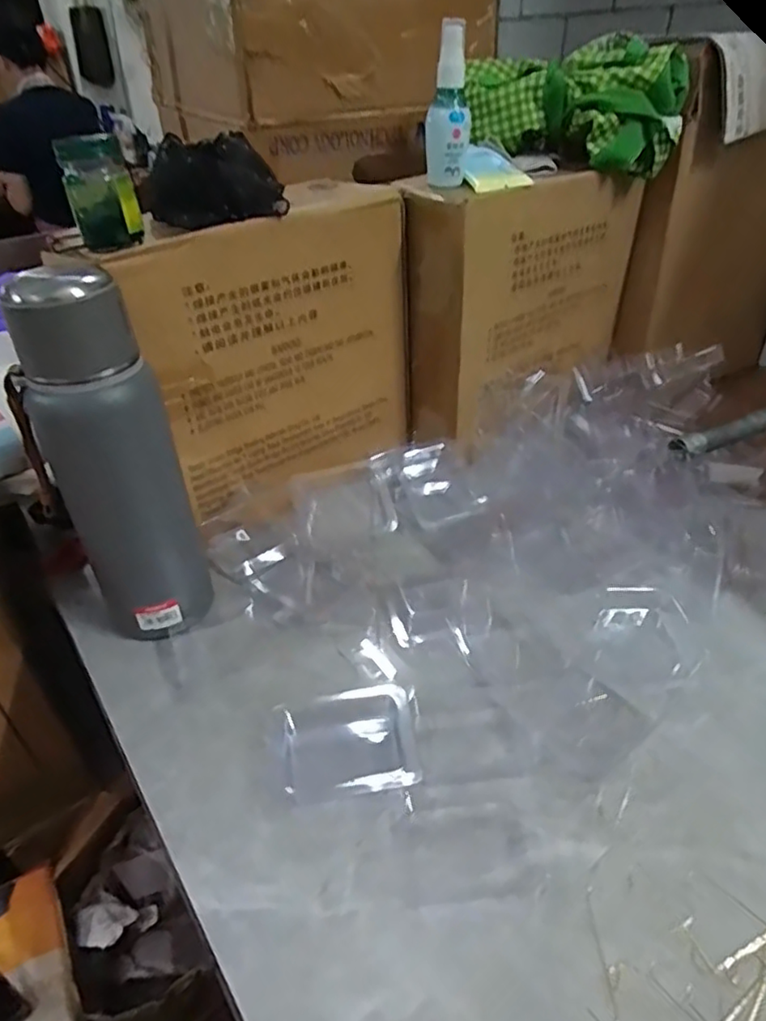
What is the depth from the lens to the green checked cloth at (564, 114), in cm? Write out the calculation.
Opposite edges: (465, 74), (682, 116)
Physical size across the view ≈ 21.9 cm
Apparent size = sqrt((682 - 465)^2 + (116 - 74)^2) = 221 px
Focal length ≈ 620 px
Distance = focal length * physical size / apparent size = 620 * 21.9 / 221 = 61.4 cm
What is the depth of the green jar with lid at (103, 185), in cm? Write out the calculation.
Opposite edges: (83, 136), (119, 250)
Physical size across the view ≈ 8.2 cm
Apparent size = sqrt((119 - 83)^2 + (250 - 136)^2) = 120 px
Distance = focal length * physical size / apparent size = 620 * 8.2 / 120 = 42.4 cm
